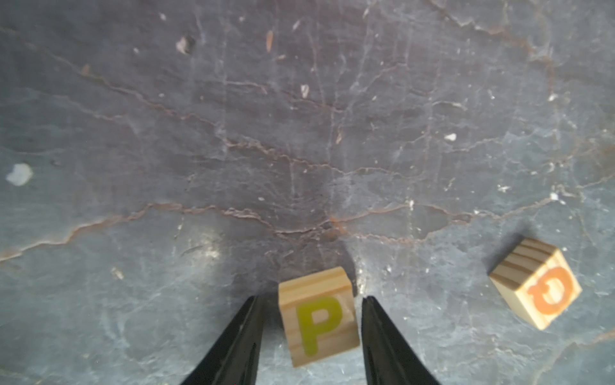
Could you tell me how far apart the table seen at 299,133 and the point at 249,161 really are? -> Straight line: 0.023m.
Depth to the point at 296,68, please. -> Approximately 0.086m.
Checking: how far is the table seen at 299,133 from my camera right now? -> Roughly 0.089m from the viewpoint.
